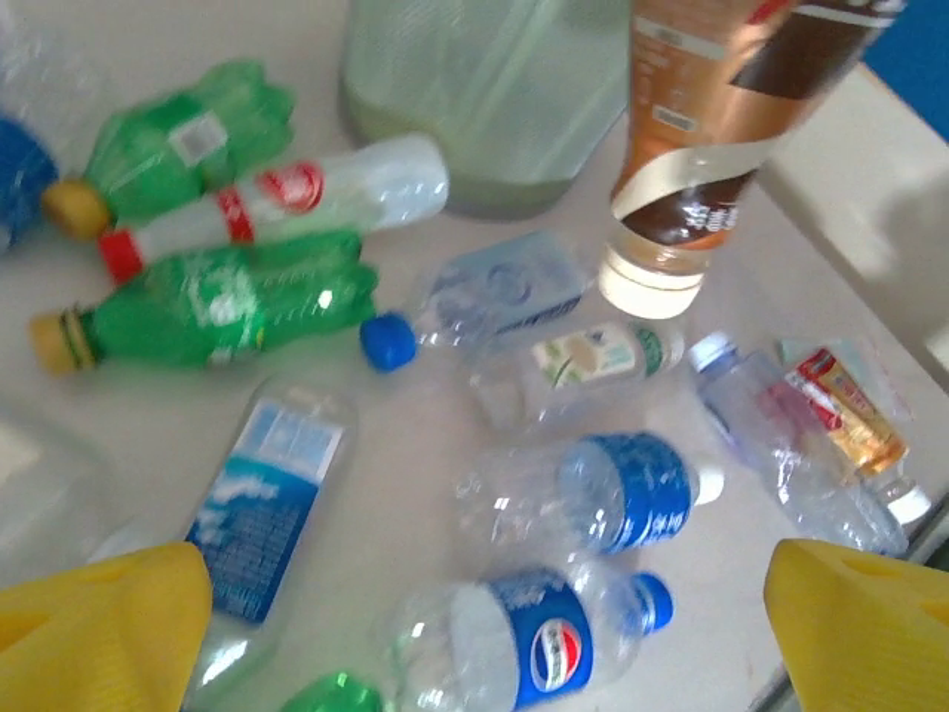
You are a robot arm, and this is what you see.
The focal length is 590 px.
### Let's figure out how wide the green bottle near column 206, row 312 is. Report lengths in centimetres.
My estimate is 5.4 centimetres.

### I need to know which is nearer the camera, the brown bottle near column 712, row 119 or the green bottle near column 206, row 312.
It looks like the brown bottle is nearer.

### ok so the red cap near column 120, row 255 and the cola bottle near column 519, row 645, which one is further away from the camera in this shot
That's the red cap.

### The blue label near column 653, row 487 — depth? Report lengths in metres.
0.300 metres or so.

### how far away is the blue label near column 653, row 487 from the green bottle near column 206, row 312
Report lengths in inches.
9.3 inches

